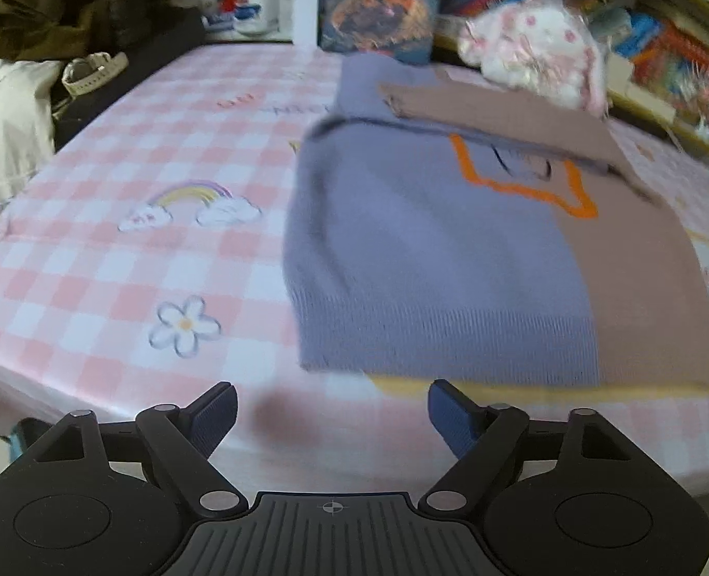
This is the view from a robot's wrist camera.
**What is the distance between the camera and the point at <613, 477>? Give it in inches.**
roughly 2.3 in

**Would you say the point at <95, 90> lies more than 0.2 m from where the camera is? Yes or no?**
yes

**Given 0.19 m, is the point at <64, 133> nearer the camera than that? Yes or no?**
no

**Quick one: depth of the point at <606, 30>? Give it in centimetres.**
roughly 48.4 cm

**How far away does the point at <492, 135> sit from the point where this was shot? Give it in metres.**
roughly 0.350 m

